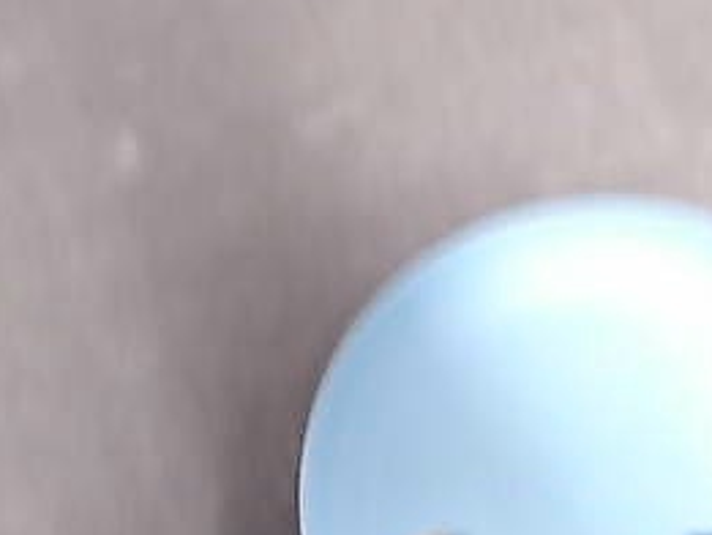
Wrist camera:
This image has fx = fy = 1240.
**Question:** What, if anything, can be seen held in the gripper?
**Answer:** Nothing visible

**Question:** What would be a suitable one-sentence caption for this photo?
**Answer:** A shiny, pale blue round object sits partly in view against a plain, blurry background.

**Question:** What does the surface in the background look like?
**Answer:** Plain, blurry greyish-brown

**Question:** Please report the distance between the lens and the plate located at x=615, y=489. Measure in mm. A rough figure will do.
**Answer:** 401

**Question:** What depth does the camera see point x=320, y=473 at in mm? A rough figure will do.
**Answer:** 399

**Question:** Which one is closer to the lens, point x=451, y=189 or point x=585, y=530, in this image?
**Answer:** point x=585, y=530

